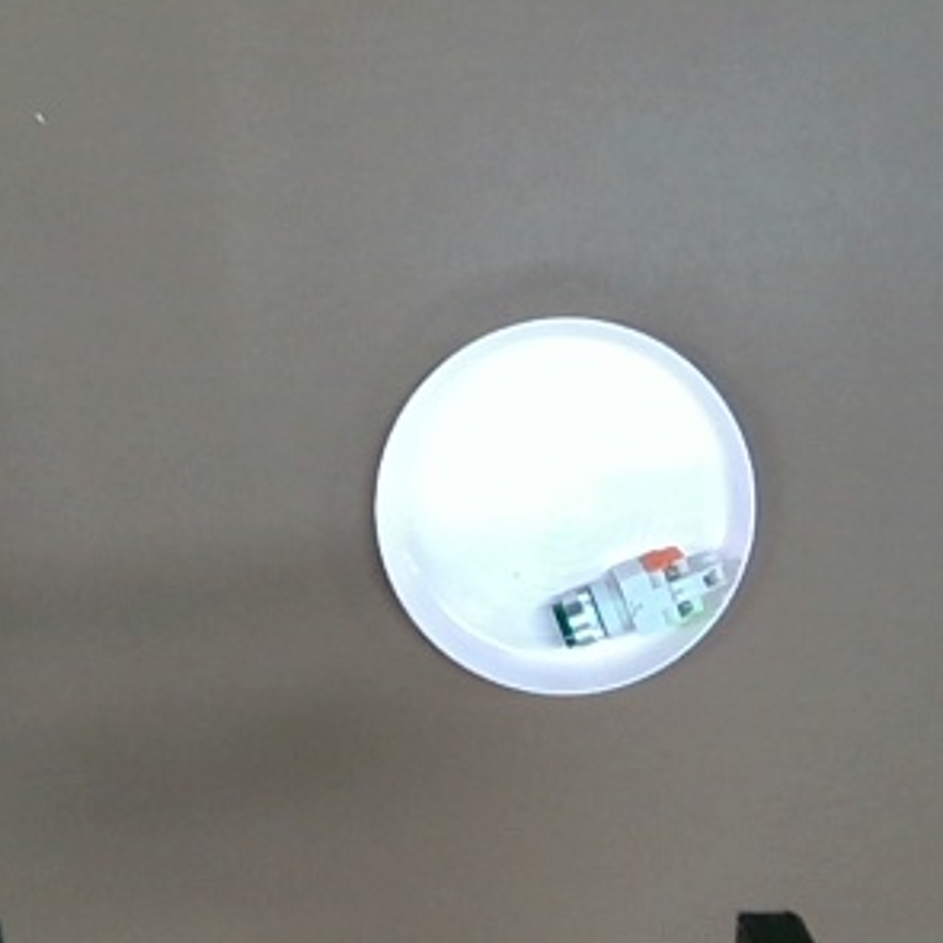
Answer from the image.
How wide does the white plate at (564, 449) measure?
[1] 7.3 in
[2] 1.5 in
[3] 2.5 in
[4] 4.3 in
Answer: 1
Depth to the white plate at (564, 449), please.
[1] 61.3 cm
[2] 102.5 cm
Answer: 1
